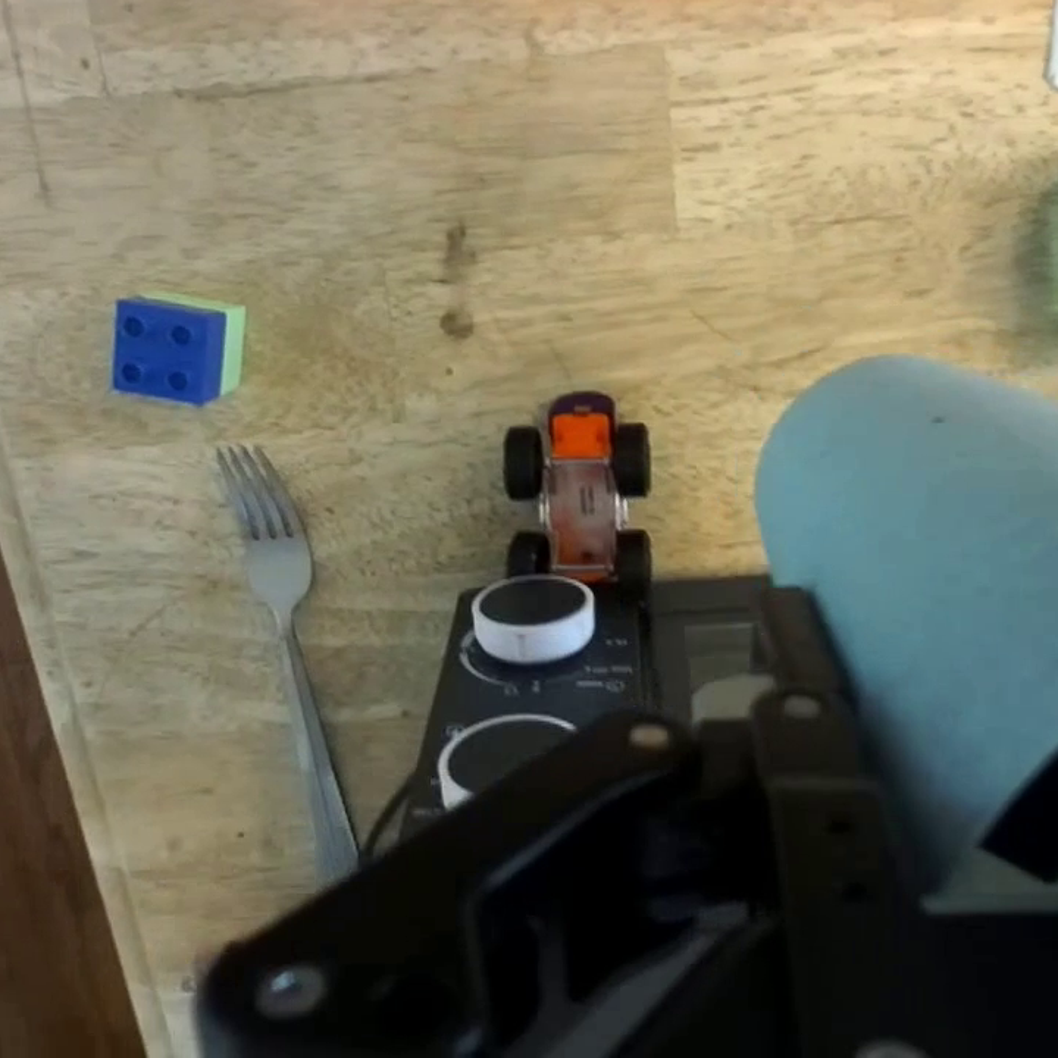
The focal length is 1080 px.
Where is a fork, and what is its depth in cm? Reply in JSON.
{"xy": [250, 479], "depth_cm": 42.2}
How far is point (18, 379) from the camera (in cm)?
41.4
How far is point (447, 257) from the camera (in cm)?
40.2
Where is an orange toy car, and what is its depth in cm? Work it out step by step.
Position in the image: (578, 468)
Edge pixels: (506, 488), (648, 488)
Apparent size = 648 - 506 = 142 px
True size ≈ 5.2 cm
Distance = focal length · true size / apparent size = 1080 · 5.2 / 142 = 39.5 cm
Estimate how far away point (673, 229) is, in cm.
40.3
